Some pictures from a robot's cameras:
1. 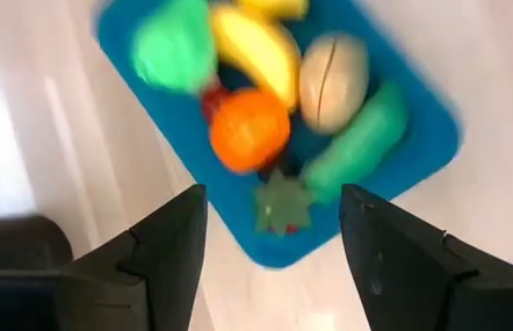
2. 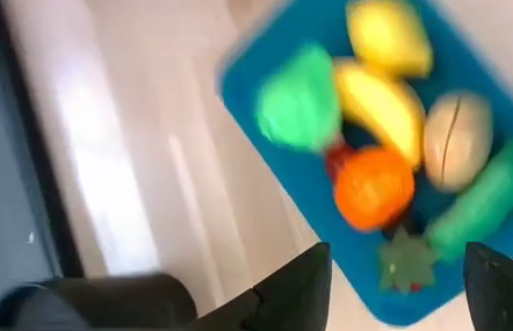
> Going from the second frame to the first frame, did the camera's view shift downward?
yes
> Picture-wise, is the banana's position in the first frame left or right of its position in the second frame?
left
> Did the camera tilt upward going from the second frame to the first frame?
no
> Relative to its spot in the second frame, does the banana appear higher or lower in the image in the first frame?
higher
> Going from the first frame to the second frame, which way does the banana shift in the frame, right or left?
right
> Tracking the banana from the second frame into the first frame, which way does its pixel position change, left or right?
left
